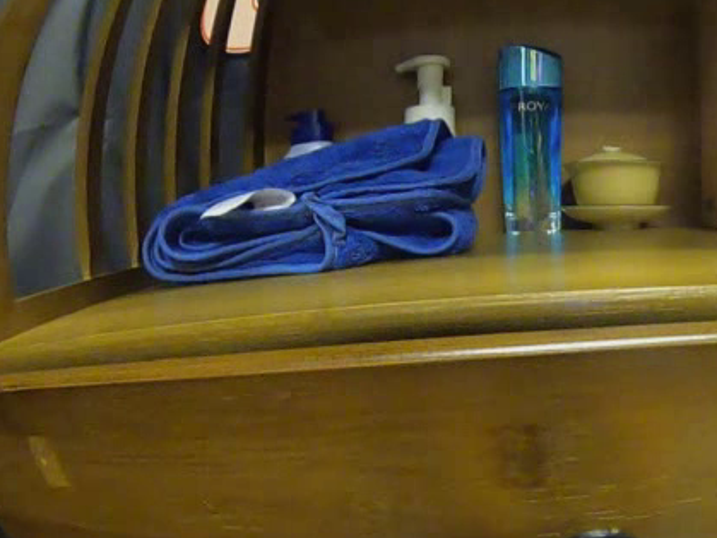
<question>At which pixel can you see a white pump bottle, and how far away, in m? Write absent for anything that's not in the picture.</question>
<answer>(430, 89), 0.490 m</answer>
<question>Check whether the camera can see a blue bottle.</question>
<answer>Yes.</answer>
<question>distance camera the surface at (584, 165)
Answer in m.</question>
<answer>0.438 m.</answer>
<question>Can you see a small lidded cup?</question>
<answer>Yes.</answer>
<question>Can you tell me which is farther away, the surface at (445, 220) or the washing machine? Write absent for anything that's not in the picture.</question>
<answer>absent</answer>
